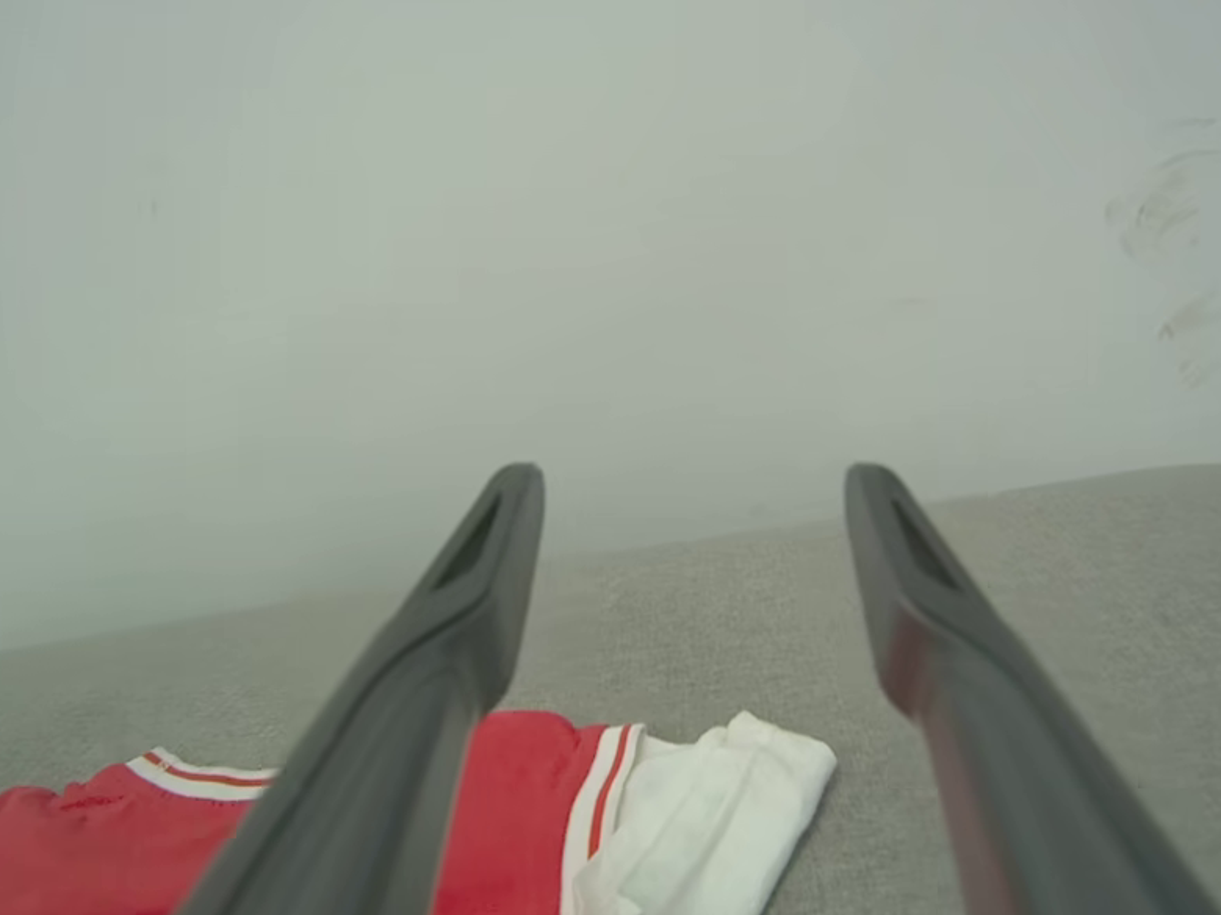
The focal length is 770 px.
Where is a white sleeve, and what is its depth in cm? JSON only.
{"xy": [677, 882], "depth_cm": 23.5}
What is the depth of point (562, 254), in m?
0.578
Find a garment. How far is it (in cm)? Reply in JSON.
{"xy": [628, 831], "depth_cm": 25.6}
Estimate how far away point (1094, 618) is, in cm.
32.8
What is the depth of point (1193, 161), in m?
0.541
